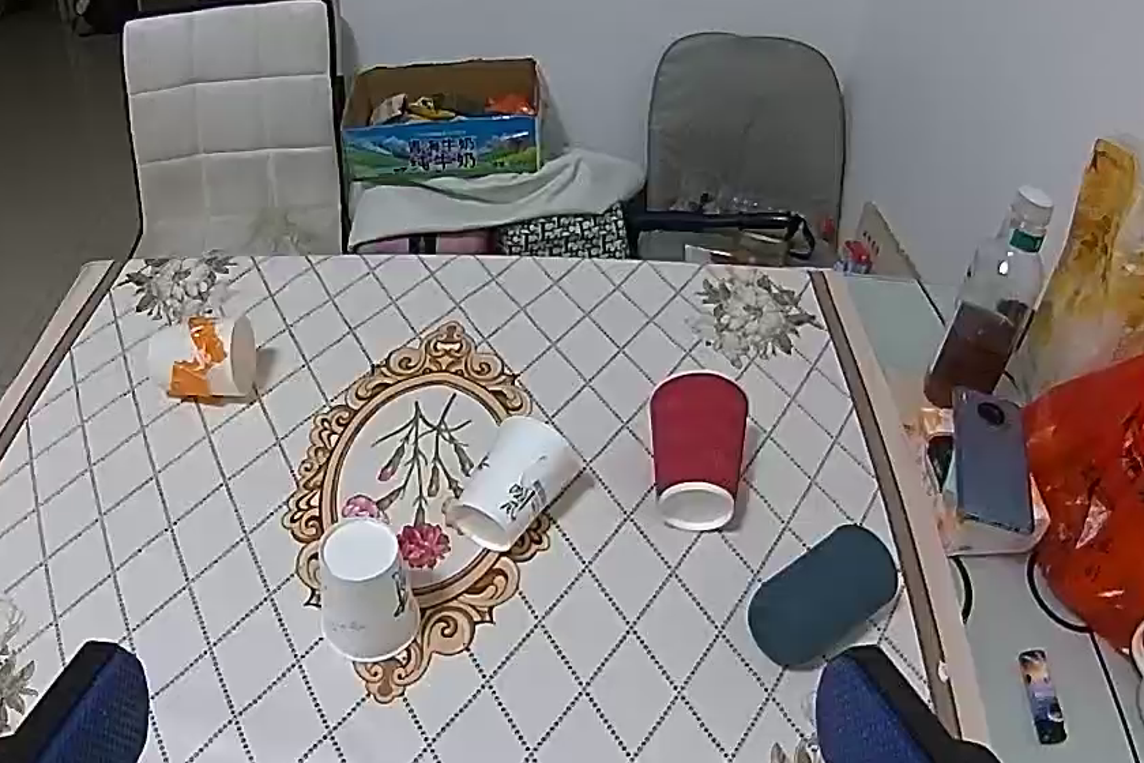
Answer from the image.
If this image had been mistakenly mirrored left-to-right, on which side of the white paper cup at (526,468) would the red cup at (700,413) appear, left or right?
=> Left.
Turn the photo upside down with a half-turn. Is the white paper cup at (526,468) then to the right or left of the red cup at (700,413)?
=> Right.
